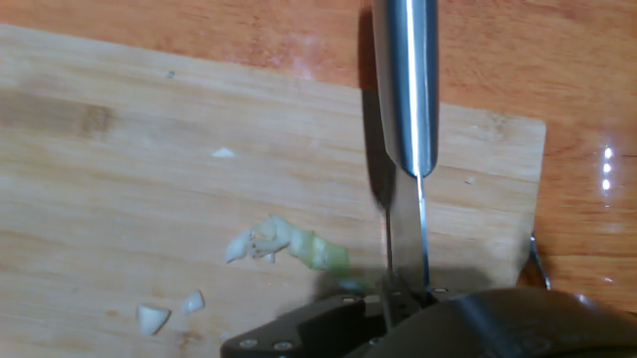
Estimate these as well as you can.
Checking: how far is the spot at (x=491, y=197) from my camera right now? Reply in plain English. By my estimate, the spot at (x=491, y=197) is 0.25 m from the camera.
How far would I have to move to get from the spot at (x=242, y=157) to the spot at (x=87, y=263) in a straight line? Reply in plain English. Going straight from the spot at (x=242, y=157) to the spot at (x=87, y=263) covers 0.10 m.
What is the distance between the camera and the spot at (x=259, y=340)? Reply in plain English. Measured from the camera, the spot at (x=259, y=340) is 0.11 m away.
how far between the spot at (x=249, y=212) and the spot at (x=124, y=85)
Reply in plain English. A string stretched from the spot at (x=249, y=212) to the spot at (x=124, y=85) would measure 0.10 m.
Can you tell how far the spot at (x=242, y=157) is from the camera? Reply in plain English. In camera coordinates, the spot at (x=242, y=157) has a depth of 0.24 m.
